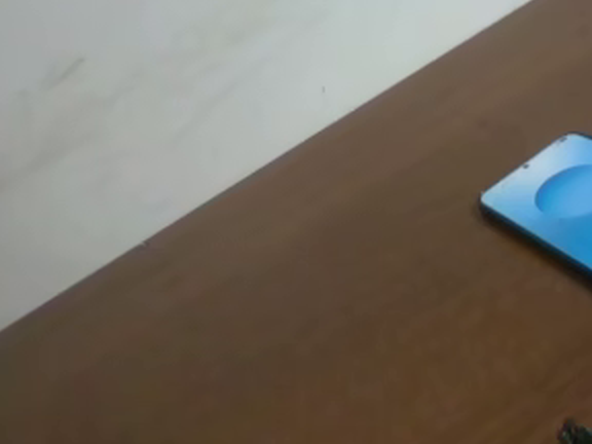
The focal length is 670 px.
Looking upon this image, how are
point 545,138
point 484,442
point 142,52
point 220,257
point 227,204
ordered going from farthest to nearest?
point 227,204 → point 142,52 → point 220,257 → point 545,138 → point 484,442

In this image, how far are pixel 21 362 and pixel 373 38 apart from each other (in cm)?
42.7

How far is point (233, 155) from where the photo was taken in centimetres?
63.1

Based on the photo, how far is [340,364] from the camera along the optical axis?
369 millimetres

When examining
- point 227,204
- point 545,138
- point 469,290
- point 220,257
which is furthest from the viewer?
point 227,204

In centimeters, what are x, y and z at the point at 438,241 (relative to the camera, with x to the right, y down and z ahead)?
(8.7, 1.2, 41.4)

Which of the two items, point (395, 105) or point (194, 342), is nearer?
point (194, 342)

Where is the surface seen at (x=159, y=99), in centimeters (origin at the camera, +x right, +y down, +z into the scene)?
(-12.3, -11.0, 59.5)

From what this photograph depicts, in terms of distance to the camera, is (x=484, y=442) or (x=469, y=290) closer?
(x=484, y=442)

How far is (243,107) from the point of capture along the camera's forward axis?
2.019 ft

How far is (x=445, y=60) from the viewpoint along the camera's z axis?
624 millimetres

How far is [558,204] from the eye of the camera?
371 millimetres

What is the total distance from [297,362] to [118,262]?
30.0cm

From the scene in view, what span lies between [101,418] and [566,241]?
1.019 feet

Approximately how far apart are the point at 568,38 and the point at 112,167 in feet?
1.331

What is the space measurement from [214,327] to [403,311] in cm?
14.5

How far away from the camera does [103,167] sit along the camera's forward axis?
60.9 cm

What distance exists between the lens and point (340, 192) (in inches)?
20.70

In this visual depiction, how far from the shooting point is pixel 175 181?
62.9cm

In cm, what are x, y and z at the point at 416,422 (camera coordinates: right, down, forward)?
(5.6, 9.3, 31.4)

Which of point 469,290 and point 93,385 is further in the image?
point 93,385

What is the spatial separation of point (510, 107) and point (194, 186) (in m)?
0.295

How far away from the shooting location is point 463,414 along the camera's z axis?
304 mm
